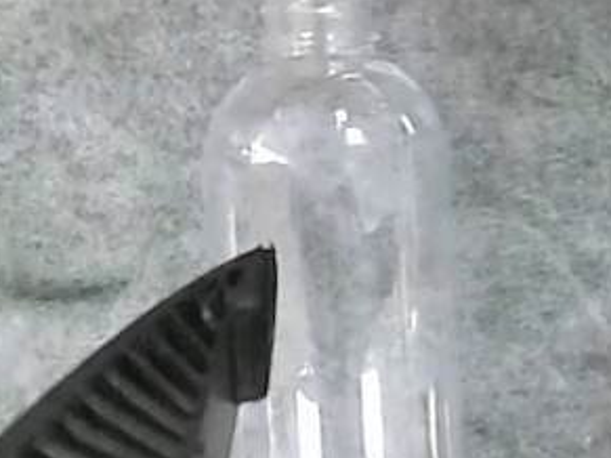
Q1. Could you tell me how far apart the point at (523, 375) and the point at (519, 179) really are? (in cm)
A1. about 3.7 cm

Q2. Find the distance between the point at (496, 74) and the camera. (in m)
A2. about 0.171 m

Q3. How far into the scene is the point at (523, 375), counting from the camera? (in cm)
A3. about 17.9 cm

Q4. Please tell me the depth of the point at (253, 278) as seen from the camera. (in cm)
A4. about 12.8 cm

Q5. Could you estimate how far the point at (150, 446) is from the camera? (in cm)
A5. about 10.0 cm

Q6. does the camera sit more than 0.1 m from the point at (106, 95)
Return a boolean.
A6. true

